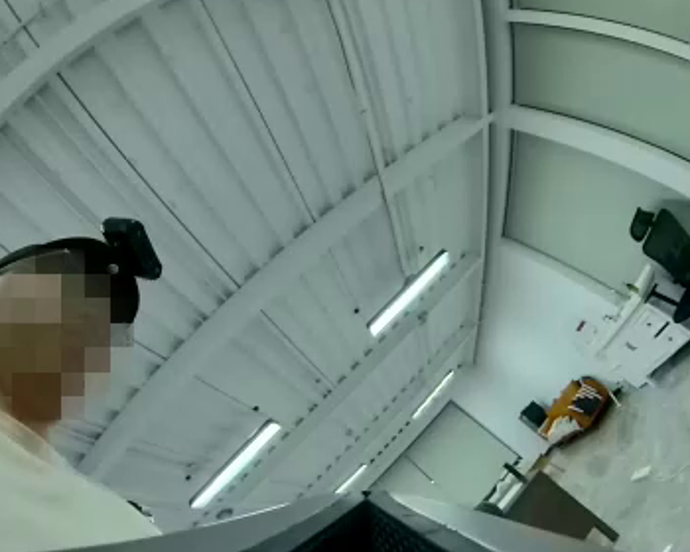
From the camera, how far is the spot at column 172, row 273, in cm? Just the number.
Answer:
170.1
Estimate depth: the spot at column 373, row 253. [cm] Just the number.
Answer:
281.6
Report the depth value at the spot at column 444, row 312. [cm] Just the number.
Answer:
436.0
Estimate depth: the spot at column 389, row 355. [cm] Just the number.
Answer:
359.8
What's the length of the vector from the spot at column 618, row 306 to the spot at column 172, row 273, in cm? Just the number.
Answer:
423.2
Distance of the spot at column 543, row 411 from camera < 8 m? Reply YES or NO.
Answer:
YES.
